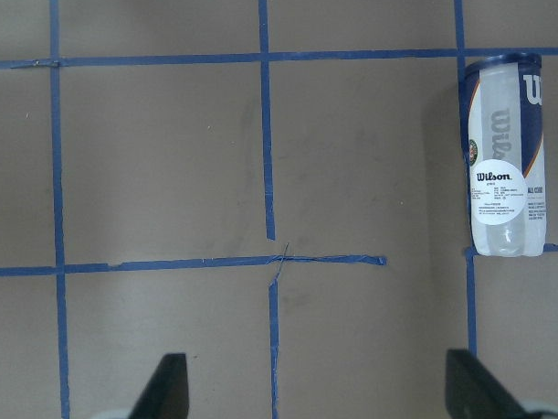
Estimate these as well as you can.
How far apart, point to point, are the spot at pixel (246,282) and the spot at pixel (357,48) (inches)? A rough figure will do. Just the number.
12
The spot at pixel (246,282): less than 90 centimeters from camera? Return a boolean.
true
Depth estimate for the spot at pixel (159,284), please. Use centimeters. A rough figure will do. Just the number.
50
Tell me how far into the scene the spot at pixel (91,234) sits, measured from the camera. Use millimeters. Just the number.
493
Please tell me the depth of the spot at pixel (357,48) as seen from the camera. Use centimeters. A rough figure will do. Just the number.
50
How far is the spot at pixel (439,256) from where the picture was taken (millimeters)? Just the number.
510
